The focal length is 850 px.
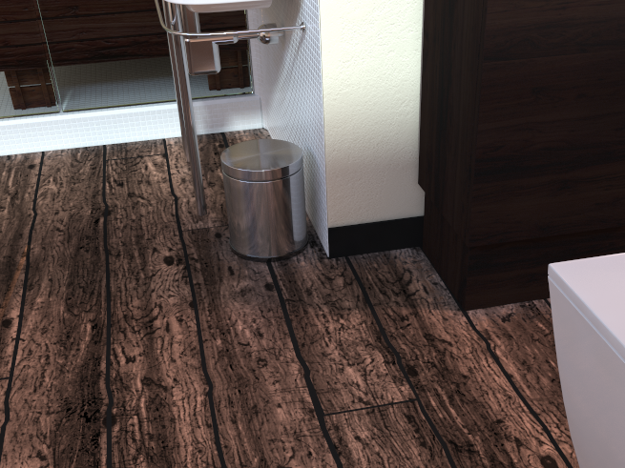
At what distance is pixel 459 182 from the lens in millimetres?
1904

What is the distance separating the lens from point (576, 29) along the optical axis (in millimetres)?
1677

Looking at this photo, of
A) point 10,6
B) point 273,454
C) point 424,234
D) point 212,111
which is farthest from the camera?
point 212,111

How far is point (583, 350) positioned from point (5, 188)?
227 centimetres

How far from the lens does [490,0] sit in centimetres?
161

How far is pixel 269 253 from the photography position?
228cm

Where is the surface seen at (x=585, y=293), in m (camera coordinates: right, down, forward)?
(0.29, 0.06, 0.90)

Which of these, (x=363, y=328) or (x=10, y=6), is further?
(x=10, y=6)

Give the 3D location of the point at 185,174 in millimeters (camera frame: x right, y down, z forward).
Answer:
(-420, -195, 2814)

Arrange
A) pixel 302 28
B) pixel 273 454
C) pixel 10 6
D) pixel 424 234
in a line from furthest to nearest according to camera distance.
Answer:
pixel 10 6 > pixel 424 234 > pixel 302 28 > pixel 273 454

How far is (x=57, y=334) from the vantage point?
2.03 metres

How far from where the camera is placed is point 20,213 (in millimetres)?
2601

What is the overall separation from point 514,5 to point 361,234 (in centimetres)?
82

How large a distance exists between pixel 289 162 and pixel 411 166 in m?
0.32

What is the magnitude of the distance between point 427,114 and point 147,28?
1272mm

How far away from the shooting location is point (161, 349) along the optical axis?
6.45ft

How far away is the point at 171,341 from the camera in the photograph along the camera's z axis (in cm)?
199

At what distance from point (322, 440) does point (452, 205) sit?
2.10 ft

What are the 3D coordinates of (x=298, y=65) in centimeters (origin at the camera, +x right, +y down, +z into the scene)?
(-4, -46, 230)

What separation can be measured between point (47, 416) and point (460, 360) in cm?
90

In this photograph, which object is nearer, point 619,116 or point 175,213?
point 619,116

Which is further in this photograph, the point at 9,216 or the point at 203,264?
the point at 9,216

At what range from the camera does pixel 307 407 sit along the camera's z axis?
69.7 inches
